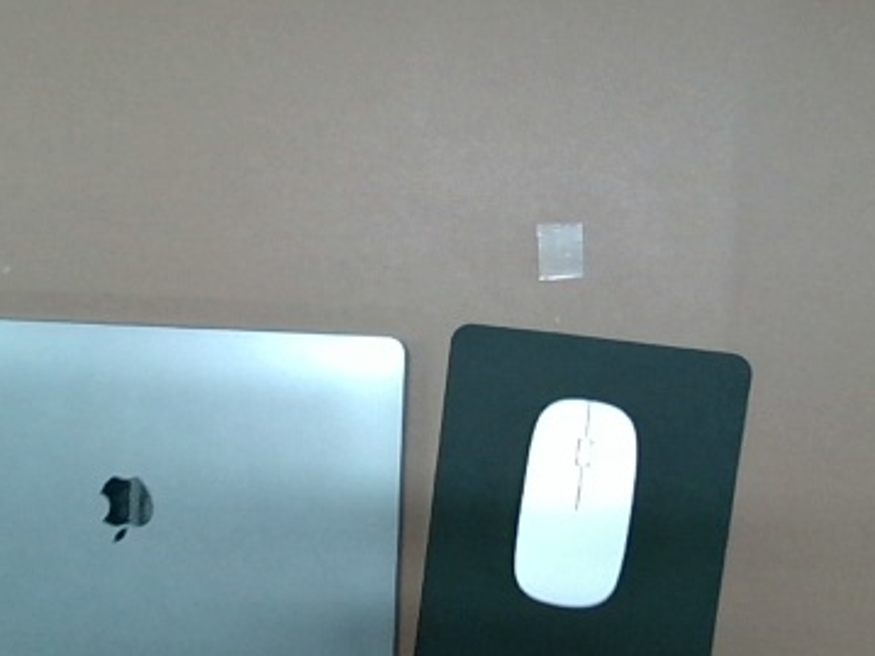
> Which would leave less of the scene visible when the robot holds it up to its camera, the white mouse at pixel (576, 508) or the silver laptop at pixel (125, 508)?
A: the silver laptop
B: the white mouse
A
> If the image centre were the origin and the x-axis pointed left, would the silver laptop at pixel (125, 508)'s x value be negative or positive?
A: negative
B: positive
B
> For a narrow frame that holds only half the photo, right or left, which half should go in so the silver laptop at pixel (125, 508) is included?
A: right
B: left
B
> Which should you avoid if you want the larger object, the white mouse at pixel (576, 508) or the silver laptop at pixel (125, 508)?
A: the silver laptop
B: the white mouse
B
